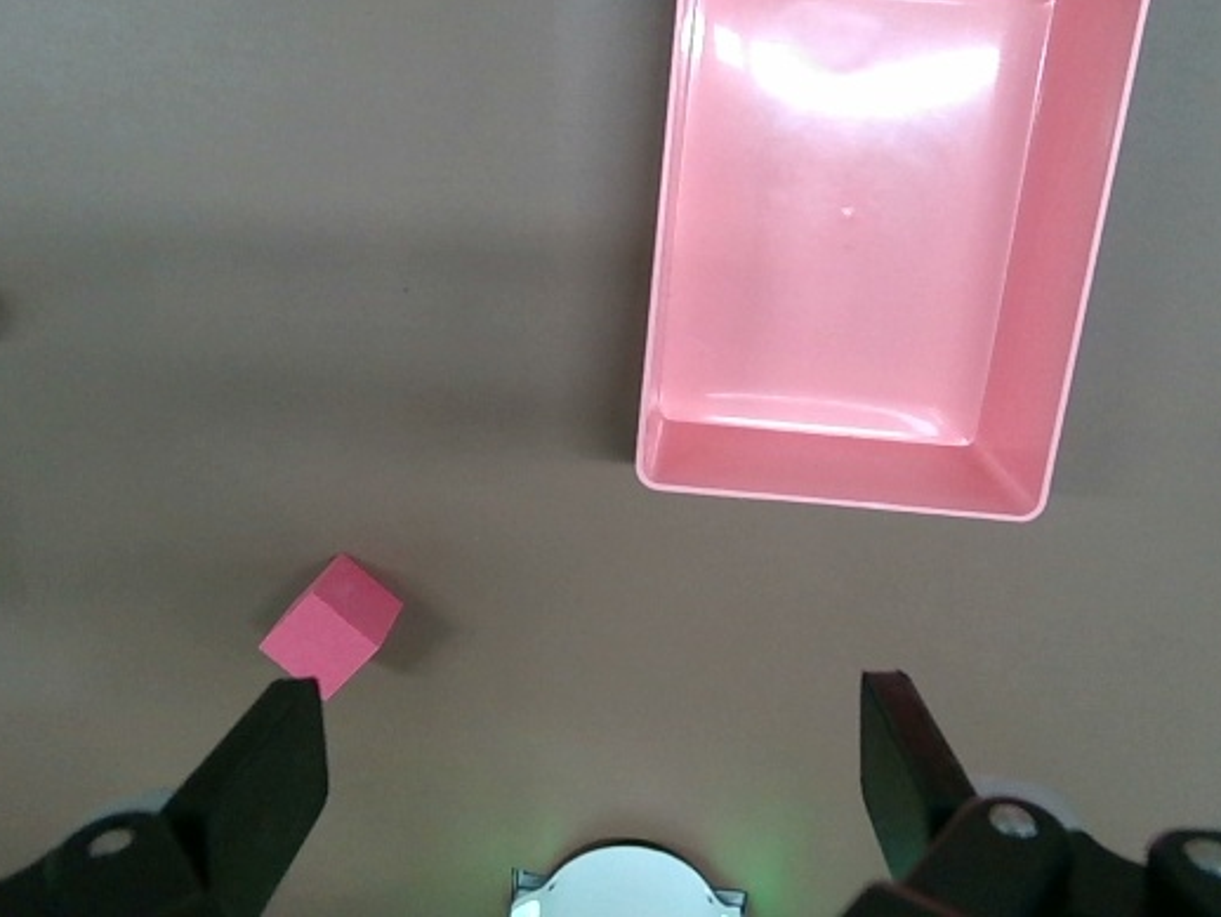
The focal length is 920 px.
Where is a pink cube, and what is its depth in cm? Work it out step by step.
Position in the image: (331, 632)
Edges: (300, 598), (368, 657)
Span in pixels = sqrt((368 - 300)^2 + (657 - 598)^2) = 90 px
True span ≈ 6.0 cm
Distance = focal length * true span / span in pixels = 920 * 6.0 / 90 = 61.3 cm
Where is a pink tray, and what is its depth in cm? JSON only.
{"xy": [901, 90], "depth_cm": 56.8}
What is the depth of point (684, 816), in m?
0.708
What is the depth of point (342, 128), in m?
0.584
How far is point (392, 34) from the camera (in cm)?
56.9
